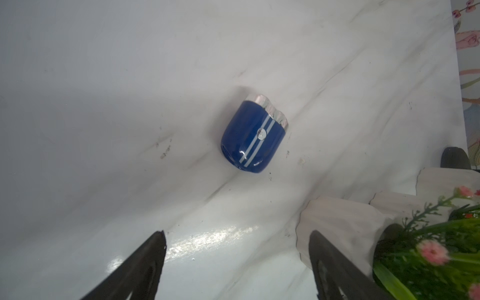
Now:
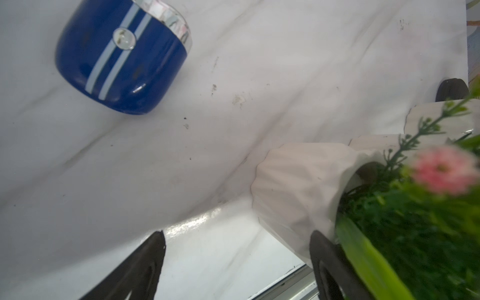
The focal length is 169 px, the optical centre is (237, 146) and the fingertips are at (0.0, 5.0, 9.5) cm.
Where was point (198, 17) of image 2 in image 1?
[282, 107]
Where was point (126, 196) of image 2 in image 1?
[233, 225]
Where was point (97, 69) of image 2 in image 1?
[247, 151]
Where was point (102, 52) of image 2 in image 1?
[251, 142]
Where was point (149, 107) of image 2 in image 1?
[260, 169]
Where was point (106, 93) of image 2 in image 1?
[248, 164]
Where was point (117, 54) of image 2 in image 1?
[257, 142]
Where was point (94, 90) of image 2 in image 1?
[243, 162]
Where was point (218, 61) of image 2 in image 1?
[291, 135]
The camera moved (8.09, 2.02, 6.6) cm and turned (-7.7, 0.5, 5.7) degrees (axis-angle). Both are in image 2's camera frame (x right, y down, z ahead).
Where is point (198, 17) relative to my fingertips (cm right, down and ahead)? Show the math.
Same point in image 1: (282, 107)
Lens distortion: small
Without the rotation = (282, 107) rotated by (7.7, -0.5, -5.7) degrees = (277, 78)
Disparity in x = 277 - 198 = 79 px
Pixels from centre = 277 - 237 = 40 px
Depth = (focal length × move right - pixels from centre × move ahead) / disparity = (169 × 8.09 - 40 × 6.6) / 79 = (1367.21 - 264) / 79 = 1103.21 / 79 = 14.0 cm
Right of the camera ≈ -3.3 cm
Down from the camera ≈ -10.0 cm
From the fingertips = (right, down, depth) - fingertips = (-3.3, -10.0, 14.0) - (0.0, 5.0, 9.5) = (-3.3, -15.0, 4.5) cm
Would closing now pinch that exact spot? no
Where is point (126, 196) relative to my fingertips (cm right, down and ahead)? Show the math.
Same point in image 1: (233, 225)
Lens distortion: small
Without the rotation = (233, 225) rotated by (7.7, -0.5, -5.7) degrees = (238, 199)
Disparity in x = 238 - 126 = 112 px
Pixels from centre = 238 - 237 = 1 px
Depth = (focal length × move right - pixels from centre × move ahead) / disparity = (169 × 8.09 - 1 × 6.6) / 112 = (1367.21 - 6.6) / 112 = 1360.61 / 112 = 12.1 cm
Right of the camera ≈ -8.0 cm
Down from the camera ≈ 3.4 cm
From the fingertips = (right, down, depth) - fingertips = (-8.0, 3.4, 12.1) - (0.0, 5.0, 9.5) = (-8.0, -1.6, 2.6) cm
Would closing now pinch that exact spot? no
